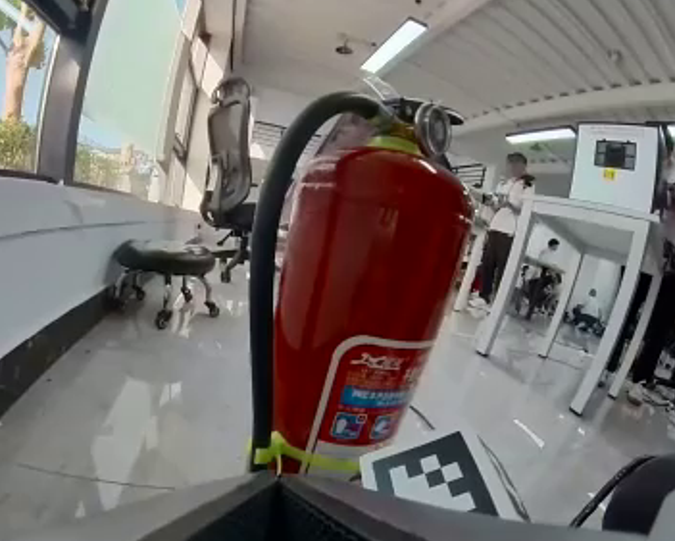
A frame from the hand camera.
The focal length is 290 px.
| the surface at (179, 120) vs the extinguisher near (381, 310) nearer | The extinguisher near (381, 310). |
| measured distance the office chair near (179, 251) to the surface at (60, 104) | 0.729m. |
